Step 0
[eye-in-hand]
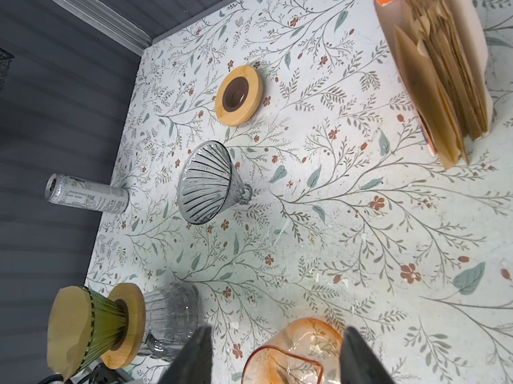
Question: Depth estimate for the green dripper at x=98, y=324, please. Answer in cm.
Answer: 35.8

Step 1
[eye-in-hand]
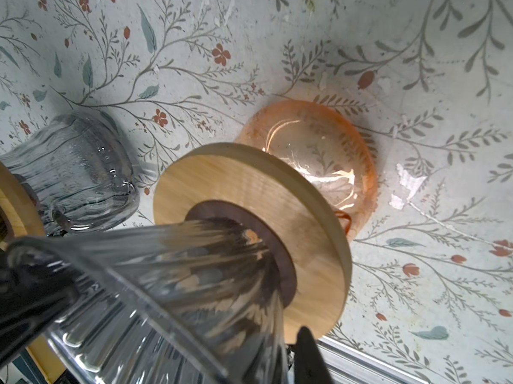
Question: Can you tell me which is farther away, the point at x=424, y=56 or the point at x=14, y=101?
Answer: point at x=14, y=101

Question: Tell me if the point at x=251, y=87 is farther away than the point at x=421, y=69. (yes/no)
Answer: yes

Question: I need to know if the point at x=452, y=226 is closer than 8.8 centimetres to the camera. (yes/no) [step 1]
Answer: no

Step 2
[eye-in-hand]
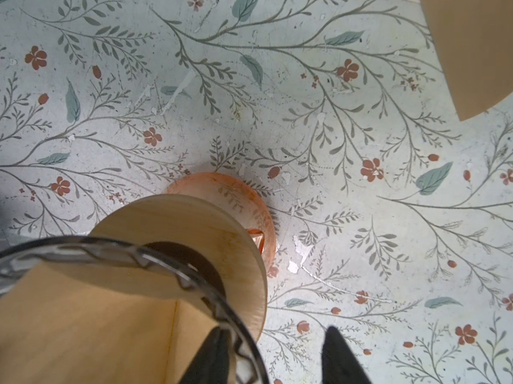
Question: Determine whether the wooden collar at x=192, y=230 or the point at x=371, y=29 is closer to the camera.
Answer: wooden collar at x=192, y=230

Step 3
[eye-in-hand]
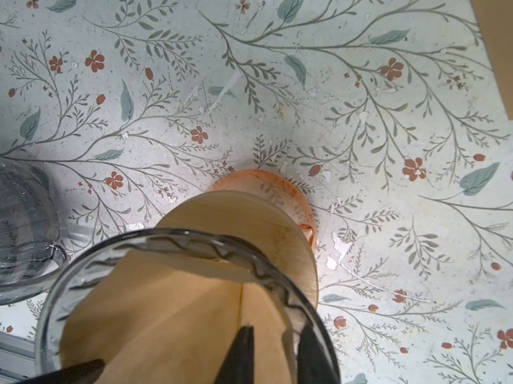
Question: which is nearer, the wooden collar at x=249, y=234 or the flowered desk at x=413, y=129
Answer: wooden collar

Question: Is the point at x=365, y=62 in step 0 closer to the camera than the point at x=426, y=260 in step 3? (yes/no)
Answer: no

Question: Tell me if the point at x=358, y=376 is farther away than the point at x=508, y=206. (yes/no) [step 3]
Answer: yes

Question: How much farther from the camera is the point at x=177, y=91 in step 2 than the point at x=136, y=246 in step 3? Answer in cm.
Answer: 12.9

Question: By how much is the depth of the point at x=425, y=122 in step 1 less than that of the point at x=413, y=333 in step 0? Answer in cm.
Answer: 11.5

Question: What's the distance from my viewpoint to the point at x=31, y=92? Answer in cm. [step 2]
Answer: 24.0

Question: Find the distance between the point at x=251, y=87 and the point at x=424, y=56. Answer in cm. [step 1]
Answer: 10.9

